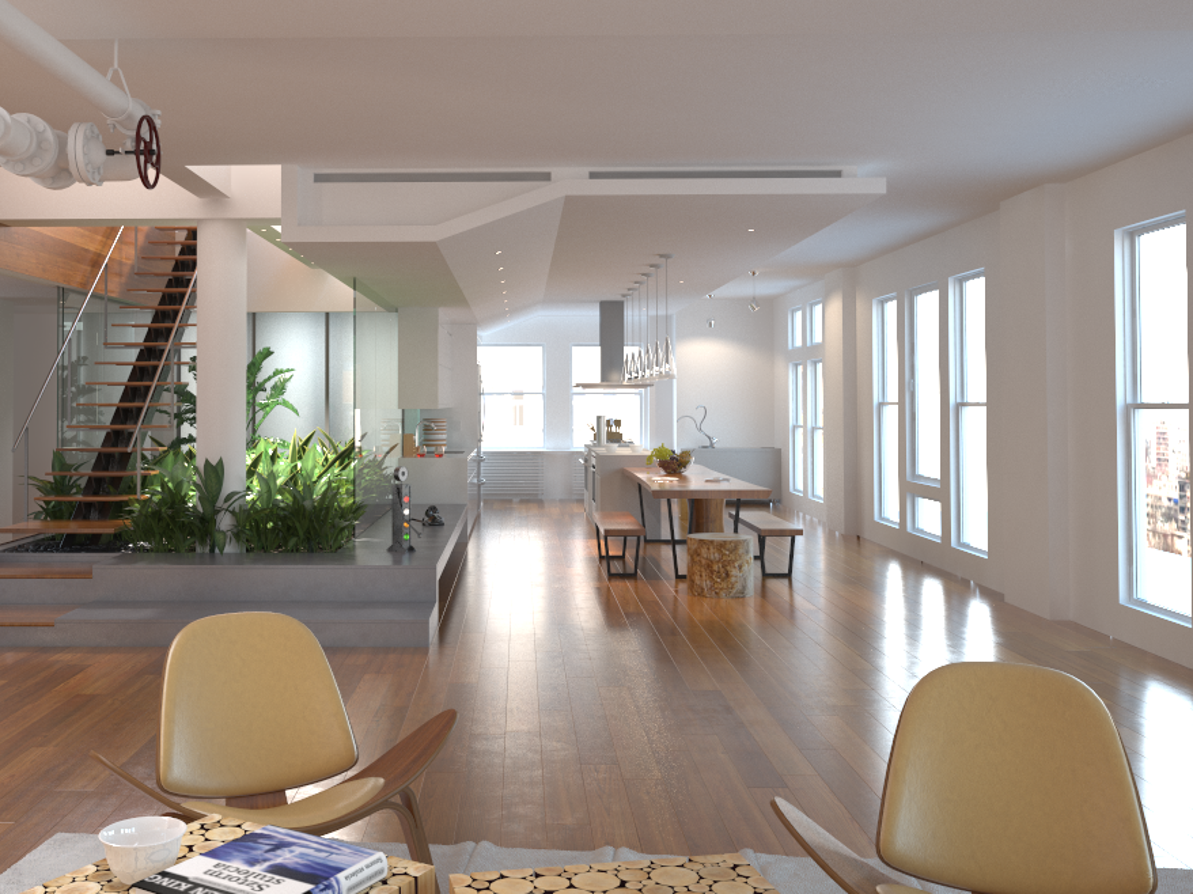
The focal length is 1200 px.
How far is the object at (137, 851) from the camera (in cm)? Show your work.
Opposite edges: (107, 861), (184, 822)
Physical span ≈ 15.4 cm
Span in the image = √((184 - 107)² + (861 - 822)²) = 86 px
Distance = focal length × physical span / span in the image = 1200 × 15.4 / 86 = 214.9 cm
